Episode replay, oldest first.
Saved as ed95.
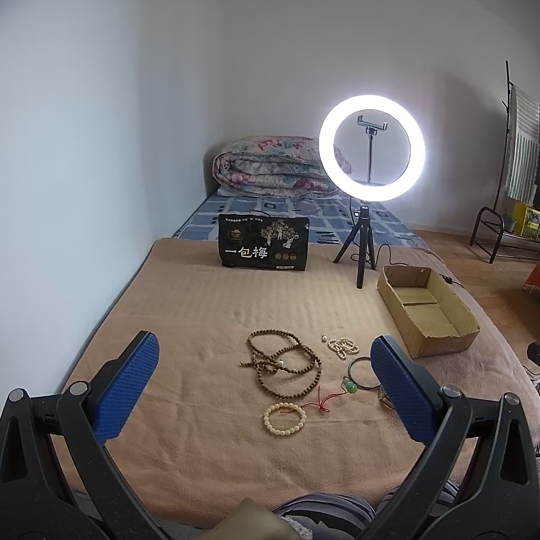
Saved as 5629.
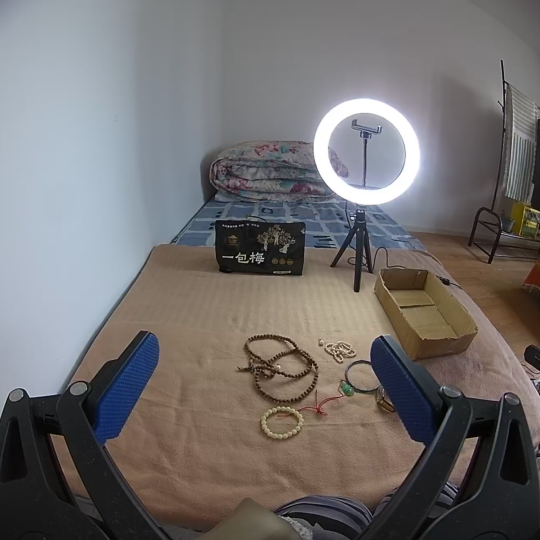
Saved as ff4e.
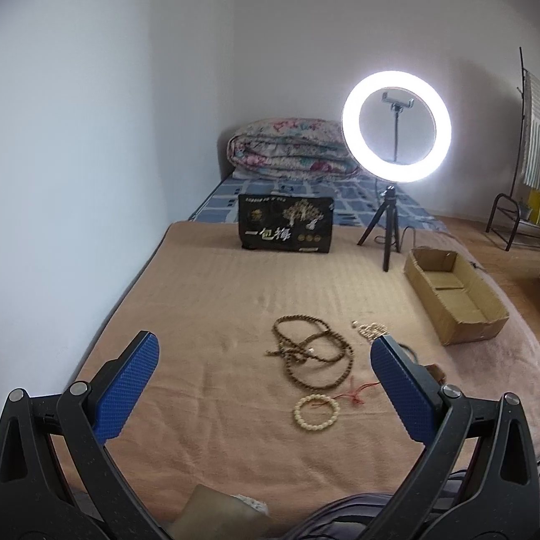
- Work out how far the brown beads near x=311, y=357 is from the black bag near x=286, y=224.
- About 35.2 cm, straight-line.
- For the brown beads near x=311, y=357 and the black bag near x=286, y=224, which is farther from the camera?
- Farther: the black bag
